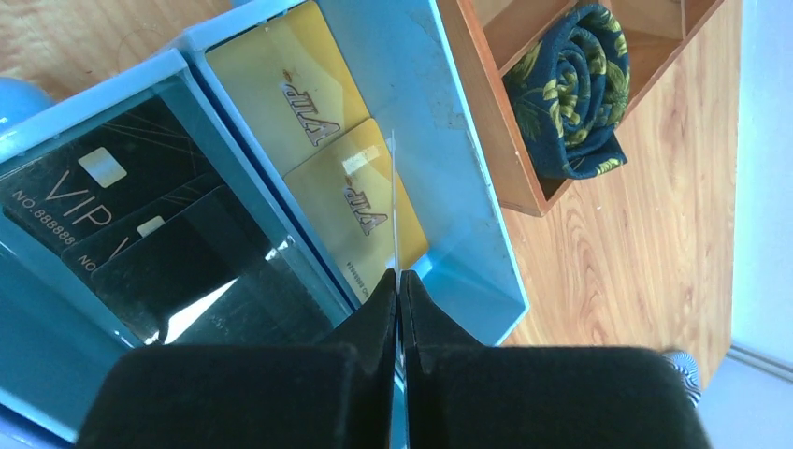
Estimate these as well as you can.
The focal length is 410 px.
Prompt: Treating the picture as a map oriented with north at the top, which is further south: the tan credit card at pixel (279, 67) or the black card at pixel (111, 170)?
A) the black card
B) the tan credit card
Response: A

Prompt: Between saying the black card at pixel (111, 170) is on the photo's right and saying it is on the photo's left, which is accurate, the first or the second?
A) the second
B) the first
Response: A

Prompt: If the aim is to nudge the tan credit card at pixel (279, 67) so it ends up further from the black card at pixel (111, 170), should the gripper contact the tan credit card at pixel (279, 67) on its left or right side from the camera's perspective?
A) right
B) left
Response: B

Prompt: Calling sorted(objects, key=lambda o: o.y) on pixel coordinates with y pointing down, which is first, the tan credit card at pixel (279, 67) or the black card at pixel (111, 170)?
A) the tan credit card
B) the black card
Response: A

